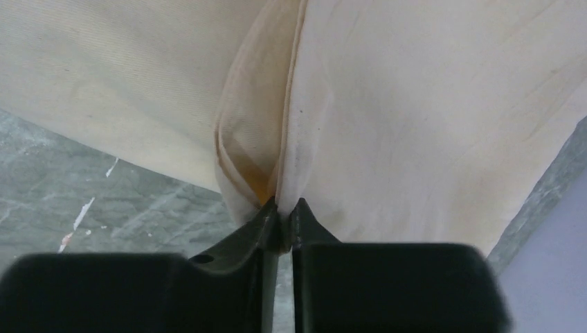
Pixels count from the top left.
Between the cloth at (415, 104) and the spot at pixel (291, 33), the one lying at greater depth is the cloth at (415, 104).
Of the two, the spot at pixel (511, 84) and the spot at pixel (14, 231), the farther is the spot at pixel (511, 84).
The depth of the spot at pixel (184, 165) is 19 centimeters.
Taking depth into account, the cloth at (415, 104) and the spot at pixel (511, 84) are 9 centimeters apart.
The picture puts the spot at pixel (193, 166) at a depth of 19 centimeters.
